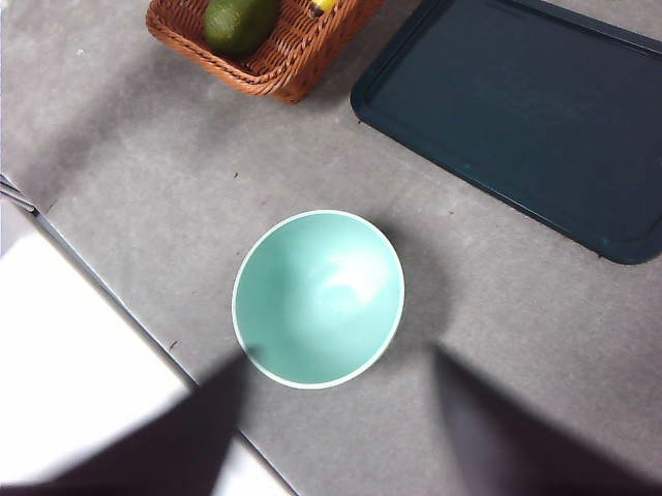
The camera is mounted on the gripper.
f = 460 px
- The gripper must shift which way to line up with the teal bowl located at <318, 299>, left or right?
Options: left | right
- left
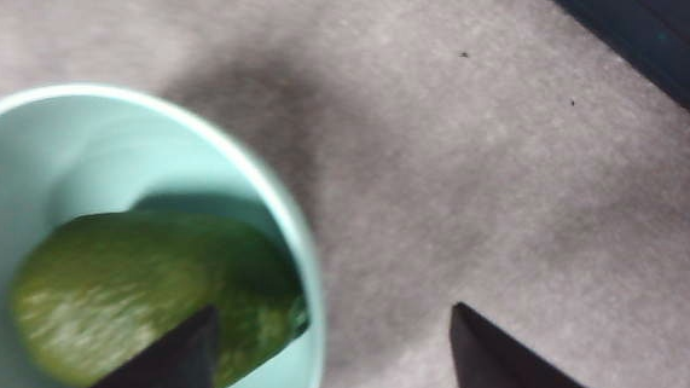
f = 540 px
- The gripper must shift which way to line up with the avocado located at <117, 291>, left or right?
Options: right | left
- left
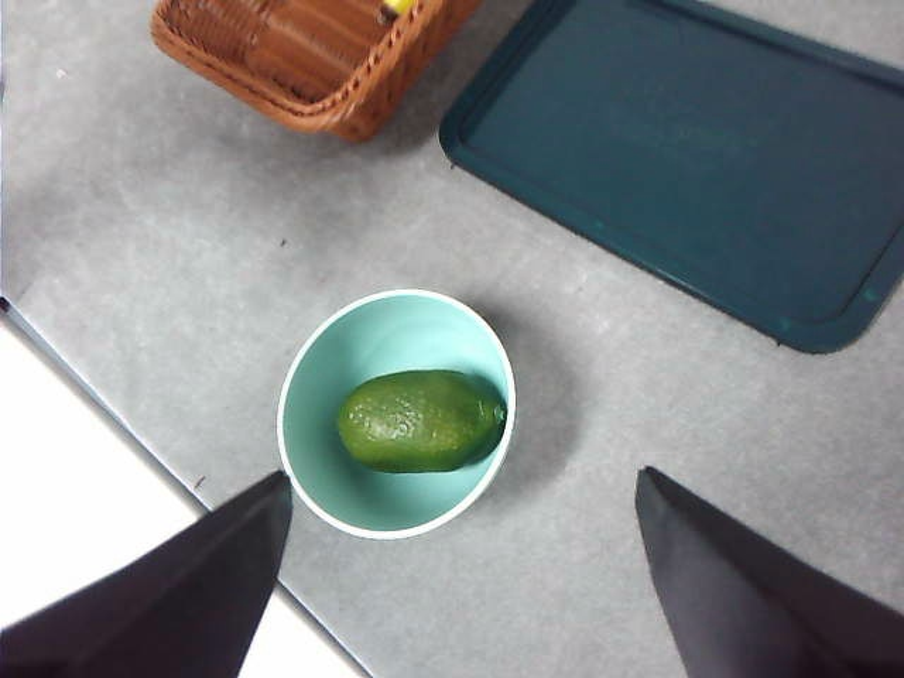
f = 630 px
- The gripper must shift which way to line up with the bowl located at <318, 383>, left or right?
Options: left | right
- left
